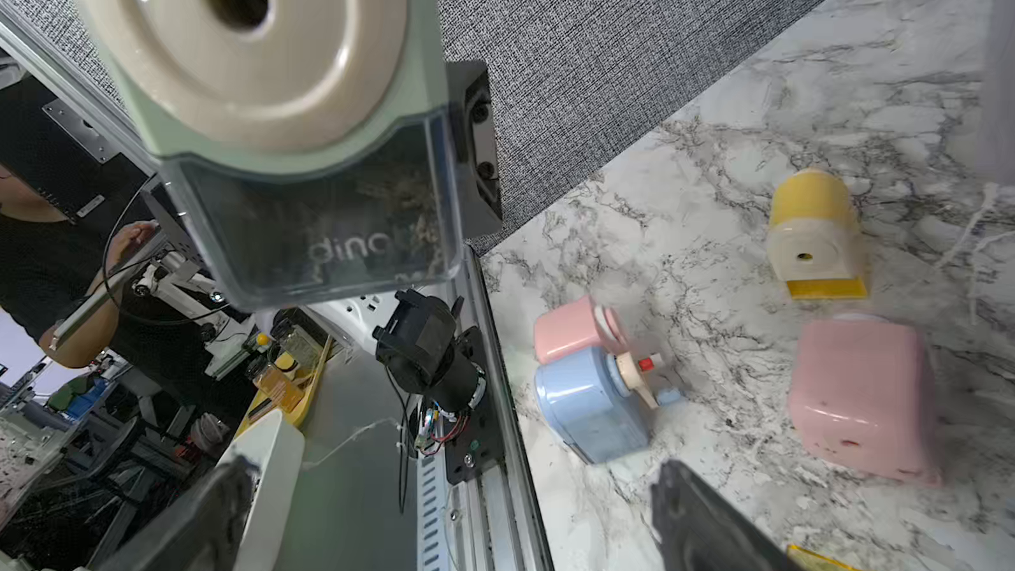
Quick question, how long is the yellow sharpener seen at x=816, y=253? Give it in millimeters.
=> 98
